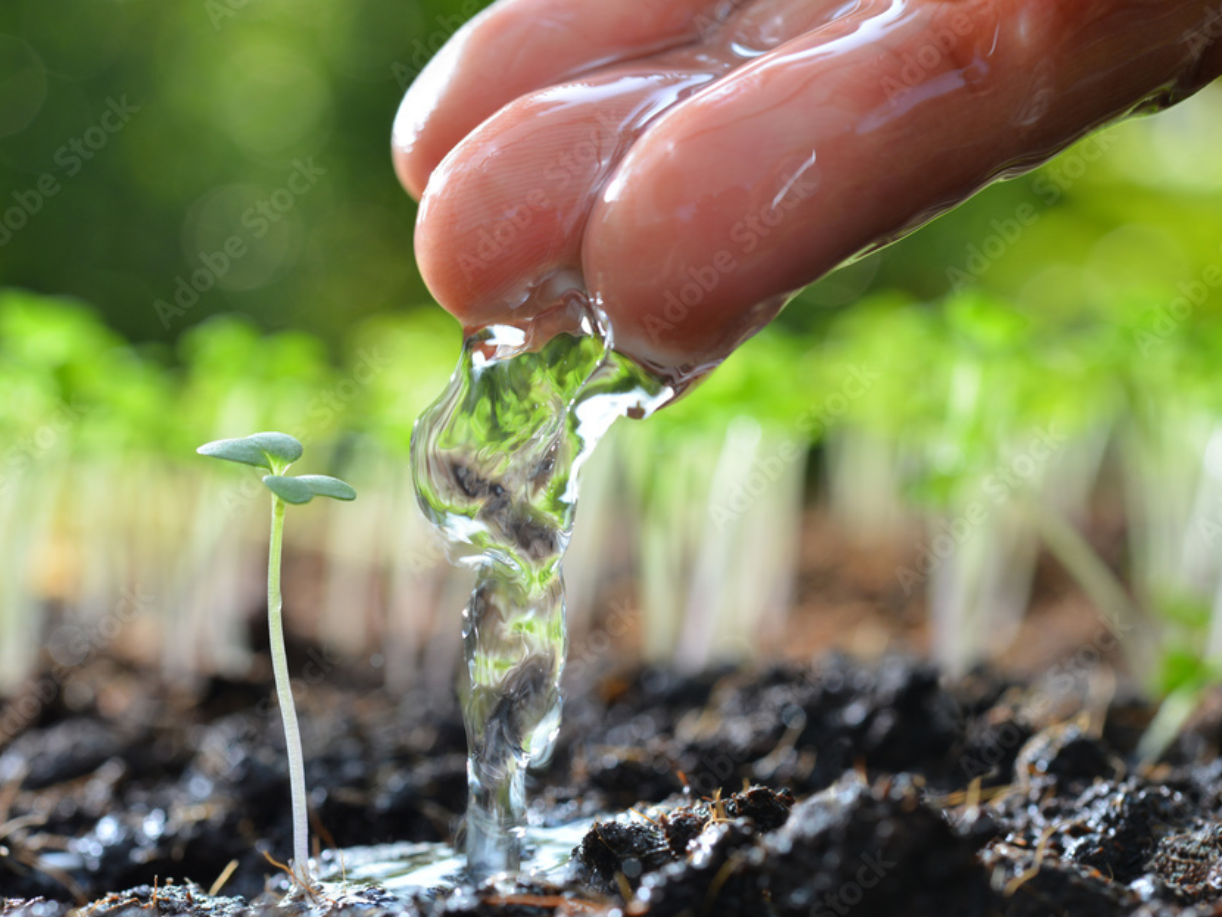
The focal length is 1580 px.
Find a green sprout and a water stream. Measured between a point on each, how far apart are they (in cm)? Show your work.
Green sprout: pixel (286, 495), depth ≈ 11.4 cm
Water stream: pixel (518, 533), depth ≈ 13.2 cm
Gap across the image ≈ 1.6 cm
Depth gap = 13.2 − 11.4 = 1.8 cm
Total distance = √(gap across the image² + depth gap²) = √(1.6² + 1.8²) = 2.4 cm
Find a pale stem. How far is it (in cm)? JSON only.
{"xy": [287, 704], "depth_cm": 12.4}
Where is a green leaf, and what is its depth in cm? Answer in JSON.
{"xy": [256, 449], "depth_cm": 11.9}
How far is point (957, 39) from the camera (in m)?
0.11
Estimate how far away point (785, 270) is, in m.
0.12
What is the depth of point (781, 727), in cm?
16.9
